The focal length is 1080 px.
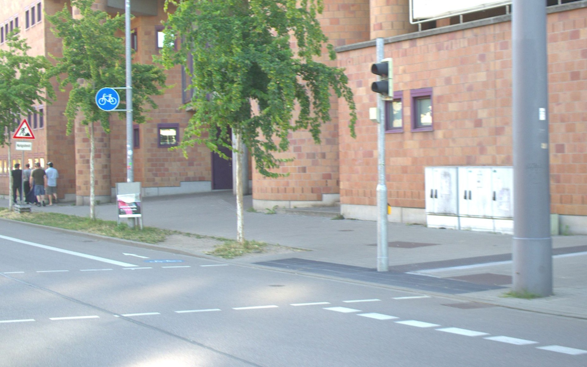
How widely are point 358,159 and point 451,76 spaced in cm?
453

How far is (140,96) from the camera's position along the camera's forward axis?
92.3 ft

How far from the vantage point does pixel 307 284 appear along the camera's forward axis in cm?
1669

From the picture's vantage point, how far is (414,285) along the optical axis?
15612 mm

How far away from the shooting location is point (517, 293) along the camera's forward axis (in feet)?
46.7

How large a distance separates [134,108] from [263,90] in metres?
8.87

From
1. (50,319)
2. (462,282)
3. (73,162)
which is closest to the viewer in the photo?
(50,319)

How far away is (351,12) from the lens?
3107 centimetres

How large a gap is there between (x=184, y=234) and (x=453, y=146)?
7.52m

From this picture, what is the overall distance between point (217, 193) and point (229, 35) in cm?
2504

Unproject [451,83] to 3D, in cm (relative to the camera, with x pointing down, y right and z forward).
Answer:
(-228, 362, 2482)

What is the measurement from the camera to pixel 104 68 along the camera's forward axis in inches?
1149

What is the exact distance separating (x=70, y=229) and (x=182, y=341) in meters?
22.5

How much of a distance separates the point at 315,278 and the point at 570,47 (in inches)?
308

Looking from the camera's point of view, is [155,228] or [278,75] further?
[155,228]

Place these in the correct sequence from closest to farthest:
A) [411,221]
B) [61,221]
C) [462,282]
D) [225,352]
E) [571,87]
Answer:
[225,352] < [462,282] < [571,87] < [411,221] < [61,221]

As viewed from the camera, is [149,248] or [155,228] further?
[155,228]

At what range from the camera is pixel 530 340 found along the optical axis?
415 inches

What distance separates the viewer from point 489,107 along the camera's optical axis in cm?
2359

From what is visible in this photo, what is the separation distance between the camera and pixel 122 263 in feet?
69.0

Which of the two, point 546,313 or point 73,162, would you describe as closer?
point 546,313

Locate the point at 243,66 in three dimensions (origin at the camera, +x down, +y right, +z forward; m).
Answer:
(-2.12, -0.91, 19.71)

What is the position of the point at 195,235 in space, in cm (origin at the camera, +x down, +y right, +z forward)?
(131, -251, 2775)
